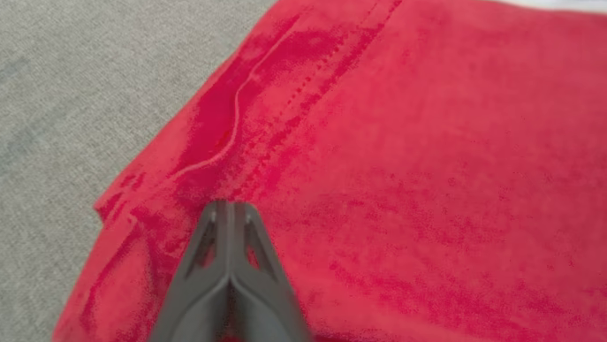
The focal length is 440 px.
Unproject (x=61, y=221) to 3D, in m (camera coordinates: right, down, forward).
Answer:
(-0.087, 0.018, 0.143)

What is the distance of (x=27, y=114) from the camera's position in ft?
0.575

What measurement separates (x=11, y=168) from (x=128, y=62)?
0.073 meters

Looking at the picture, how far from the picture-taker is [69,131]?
0.556 feet

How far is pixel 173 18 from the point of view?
219 millimetres

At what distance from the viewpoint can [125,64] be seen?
195 mm

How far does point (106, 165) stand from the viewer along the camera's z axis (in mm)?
158

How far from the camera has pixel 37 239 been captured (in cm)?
13.9

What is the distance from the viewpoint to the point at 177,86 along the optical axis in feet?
0.610

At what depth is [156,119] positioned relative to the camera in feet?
0.568

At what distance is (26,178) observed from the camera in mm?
154

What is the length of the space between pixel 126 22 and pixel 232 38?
60 mm

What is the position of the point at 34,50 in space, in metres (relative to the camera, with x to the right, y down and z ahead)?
(-0.137, -0.063, 0.202)

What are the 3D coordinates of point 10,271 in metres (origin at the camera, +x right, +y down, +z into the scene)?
(-0.100, 0.035, 0.132)
